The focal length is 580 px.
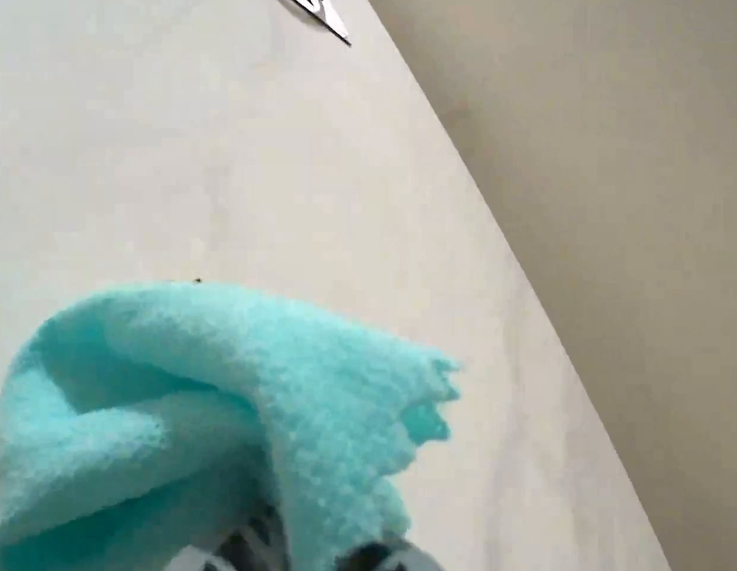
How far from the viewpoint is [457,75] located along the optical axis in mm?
1110

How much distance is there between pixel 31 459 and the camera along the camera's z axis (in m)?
0.10

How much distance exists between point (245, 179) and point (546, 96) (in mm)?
834

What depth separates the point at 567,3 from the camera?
101.5cm

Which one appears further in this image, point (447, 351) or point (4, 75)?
point (447, 351)

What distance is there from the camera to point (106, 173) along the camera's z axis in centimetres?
23.9

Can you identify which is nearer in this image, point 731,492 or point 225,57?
point 225,57

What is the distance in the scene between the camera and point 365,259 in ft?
1.36

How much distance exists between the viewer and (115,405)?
121mm

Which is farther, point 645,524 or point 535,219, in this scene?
point 535,219

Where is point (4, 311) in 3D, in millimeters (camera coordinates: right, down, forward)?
(-112, 6, 164)

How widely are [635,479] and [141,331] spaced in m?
0.97

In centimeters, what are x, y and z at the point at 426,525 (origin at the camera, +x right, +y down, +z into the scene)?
(3.2, 12.4, 29.2)

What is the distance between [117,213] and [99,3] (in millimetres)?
159

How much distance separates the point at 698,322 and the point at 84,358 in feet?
3.12

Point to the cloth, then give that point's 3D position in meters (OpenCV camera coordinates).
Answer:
(190, 432), at (-0.032, 0.026, 0.101)

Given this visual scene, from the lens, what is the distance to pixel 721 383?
2.809 feet

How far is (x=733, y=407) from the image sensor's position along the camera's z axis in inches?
33.28
